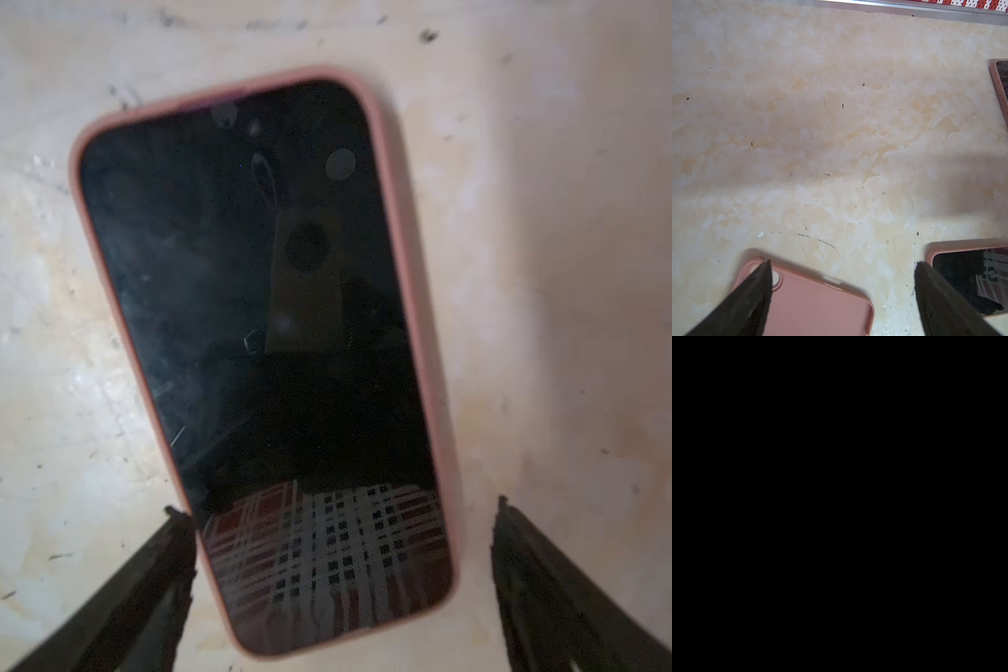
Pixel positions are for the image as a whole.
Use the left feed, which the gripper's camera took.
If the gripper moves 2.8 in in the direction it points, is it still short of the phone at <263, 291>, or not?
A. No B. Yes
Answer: A
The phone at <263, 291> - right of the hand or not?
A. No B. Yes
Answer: A
